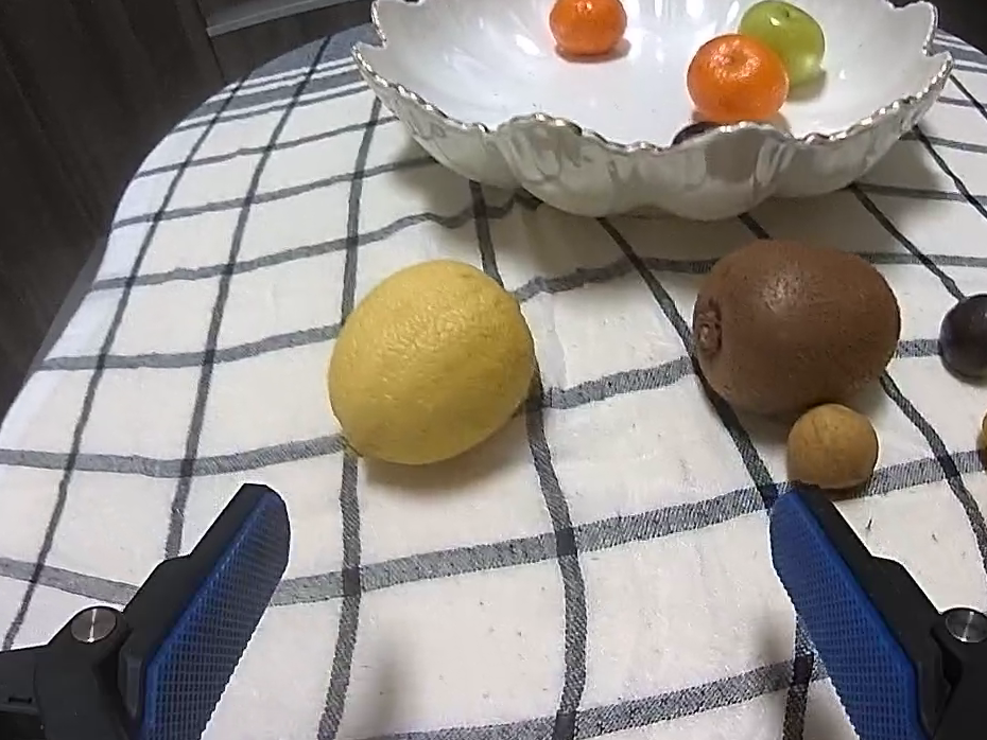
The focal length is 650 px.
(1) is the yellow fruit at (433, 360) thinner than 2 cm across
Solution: No
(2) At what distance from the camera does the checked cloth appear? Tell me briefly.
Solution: The checked cloth lies at roughly 14.0 cm from the camera.
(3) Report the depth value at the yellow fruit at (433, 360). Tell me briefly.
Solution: In camera coordinates, the yellow fruit at (433, 360) has a depth of 16.8 cm.
